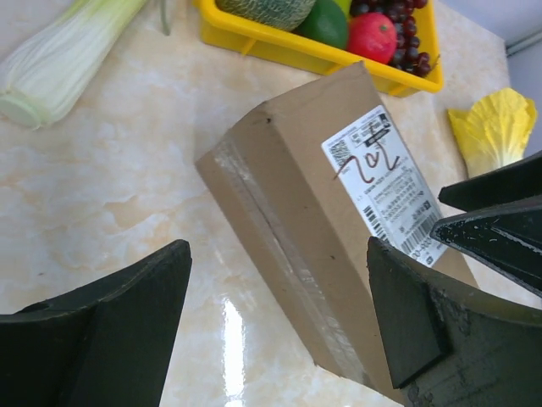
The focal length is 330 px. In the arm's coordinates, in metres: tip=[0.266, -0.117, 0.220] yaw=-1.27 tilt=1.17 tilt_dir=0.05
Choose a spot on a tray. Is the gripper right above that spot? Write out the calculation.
Tray: pixel (254, 38)
Spot straight below the gripper: (172, 265)
Offset right in the picture ≈ 0.052 m
Offset up in the picture ≈ 0.236 m
Picture right, in the arm's axes = (cos(yaw), sin(yaw)) = (cos(-1.27), sin(-1.27)) = (0.296, -0.955)
Picture up, in the arm's axes = (-sin(yaw), cos(yaw)) = (0.955, 0.296)
Move = offset right * picture right + offset up * picture up = 0.052 * (0.296, -0.955) + 0.236 * (0.955, 0.296) = (0.241, 0.020) m
Goal = tip + move = (0.266, -0.117) + (0.241, 0.020) = (0.507, -0.097) m
Length of the move = sqrt(0.241^2 + 0.020^2) = 0.242 m
Lined up (within 0.02 m)? 0.242 >= 0.02, so no
